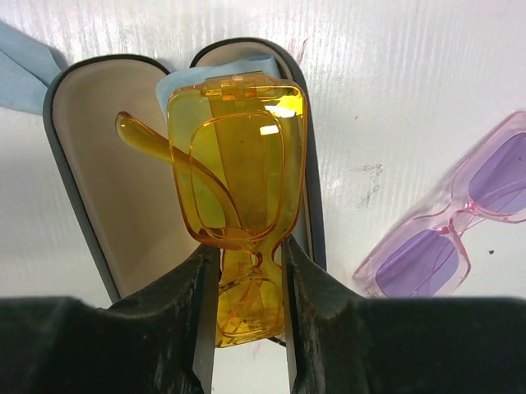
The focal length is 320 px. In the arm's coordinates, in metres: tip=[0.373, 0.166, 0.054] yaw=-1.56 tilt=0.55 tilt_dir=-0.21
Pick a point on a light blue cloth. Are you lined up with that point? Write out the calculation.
Light blue cloth: pixel (28, 66)
Spot straight below the gripper: (252, 241)
Error right in the image ~ -0.093 m
Error up in the image ~ 0.077 m
Image right, in the arm's axes = (cos(yaw), sin(yaw)) = (cos(-1.56), sin(-1.56)) = (0.011, -1.000)
Image up, in the arm's axes = (-sin(yaw), cos(yaw)) = (1.000, 0.011)
Move = error right * image right + error up * image up = -0.093 * (0.011, -1.000) + 0.077 * (1.000, 0.011) = (0.076, 0.094) m
New position = tip + move = (0.373, 0.166) + (0.076, 0.094) = (0.449, 0.260) m
Distance to move = sqrt(0.076**2 + 0.094**2) = 0.121 m
Lined up (within 0.02 m)? 0.121 >= 0.02, so no
